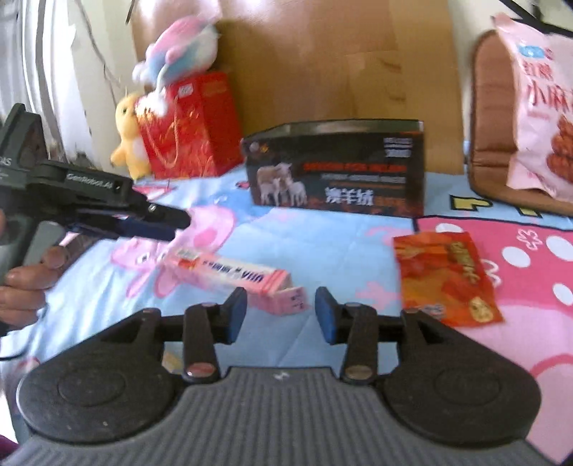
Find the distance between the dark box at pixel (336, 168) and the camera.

25.0 centimeters

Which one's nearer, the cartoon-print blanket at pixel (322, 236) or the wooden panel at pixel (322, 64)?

The cartoon-print blanket

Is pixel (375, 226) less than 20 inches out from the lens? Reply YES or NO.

YES

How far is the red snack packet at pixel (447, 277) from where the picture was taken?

14.6 centimeters

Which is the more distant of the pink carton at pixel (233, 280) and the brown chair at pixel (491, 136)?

The brown chair

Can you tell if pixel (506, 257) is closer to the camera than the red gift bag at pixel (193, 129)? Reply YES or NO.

YES

